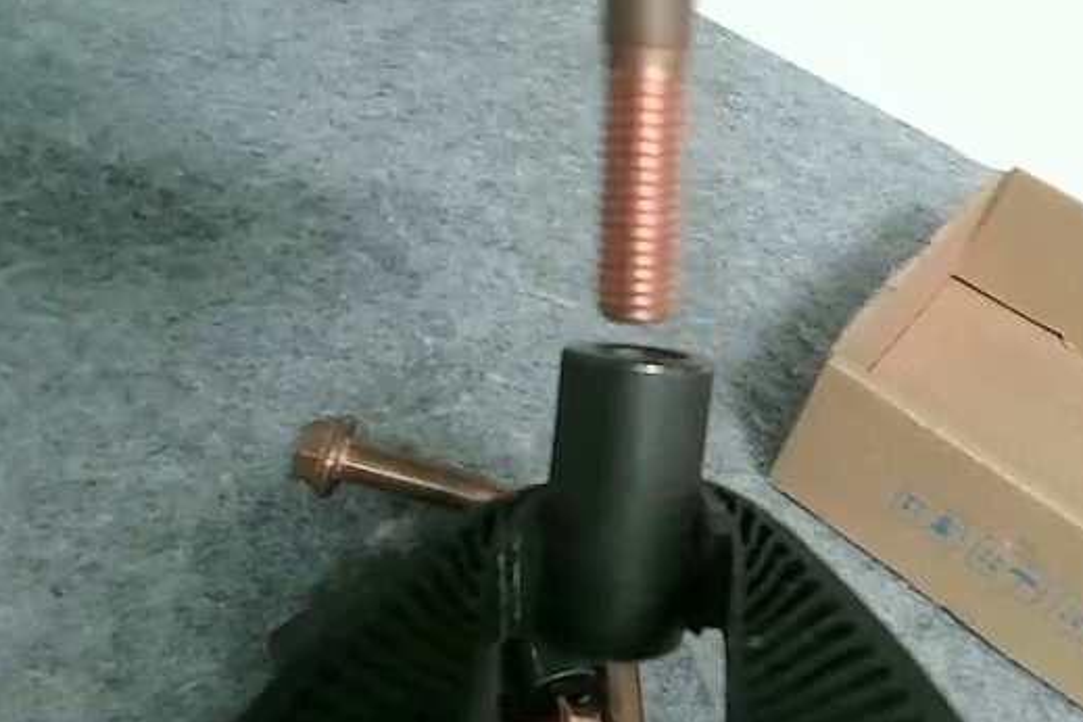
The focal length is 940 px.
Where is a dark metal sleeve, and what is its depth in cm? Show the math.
Pixel: (620, 512)
Edges: (544, 492), (700, 513)
Apparent size = sqrt((700 - 544)**2 + (513 - 492)**2) = 157 px
Actual size ~ 2.0 cm
Depth = focal length * actual size / apparent size = 940 * 2.0 / 157 = 12.0 cm
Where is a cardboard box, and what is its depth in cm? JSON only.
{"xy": [1056, 424], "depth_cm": 31.6}
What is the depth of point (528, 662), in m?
0.197
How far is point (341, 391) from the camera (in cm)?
25.1
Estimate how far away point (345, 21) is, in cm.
39.3
